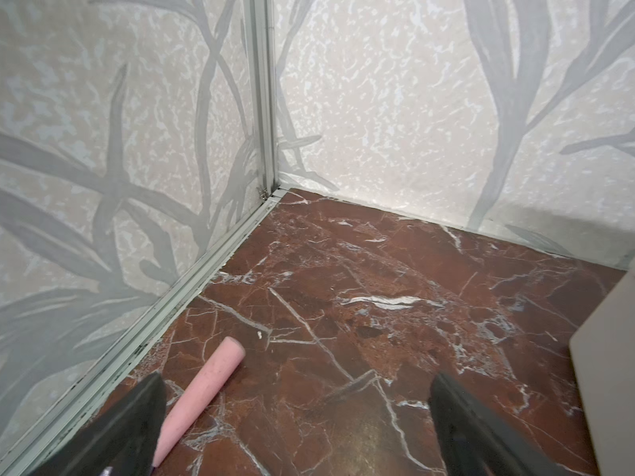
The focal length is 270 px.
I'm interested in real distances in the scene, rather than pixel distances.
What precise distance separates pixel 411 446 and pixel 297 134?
45.7 centimetres

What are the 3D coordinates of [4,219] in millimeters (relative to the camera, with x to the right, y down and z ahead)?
(-257, -14, 200)

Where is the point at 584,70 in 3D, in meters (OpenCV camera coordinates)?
(0.315, -0.186, 0.342)

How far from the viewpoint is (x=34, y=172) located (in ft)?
0.690

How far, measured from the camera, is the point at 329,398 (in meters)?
0.251

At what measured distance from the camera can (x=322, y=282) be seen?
354 millimetres

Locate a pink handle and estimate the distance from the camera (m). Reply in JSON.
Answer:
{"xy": [203, 395], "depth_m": 0.223}

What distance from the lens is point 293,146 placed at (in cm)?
52.2

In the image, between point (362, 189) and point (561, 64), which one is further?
point (362, 189)

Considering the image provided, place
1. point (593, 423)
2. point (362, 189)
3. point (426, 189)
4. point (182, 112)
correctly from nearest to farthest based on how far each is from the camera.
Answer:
point (593, 423), point (182, 112), point (426, 189), point (362, 189)

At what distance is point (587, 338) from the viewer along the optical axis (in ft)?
0.904

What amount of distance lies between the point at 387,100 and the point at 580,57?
218 millimetres

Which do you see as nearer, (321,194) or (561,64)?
(561,64)

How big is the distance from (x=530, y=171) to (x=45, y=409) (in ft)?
2.195

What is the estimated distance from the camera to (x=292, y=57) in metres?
0.435

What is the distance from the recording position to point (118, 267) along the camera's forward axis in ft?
0.994

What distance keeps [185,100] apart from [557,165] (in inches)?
20.34

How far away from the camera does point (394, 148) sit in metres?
0.463
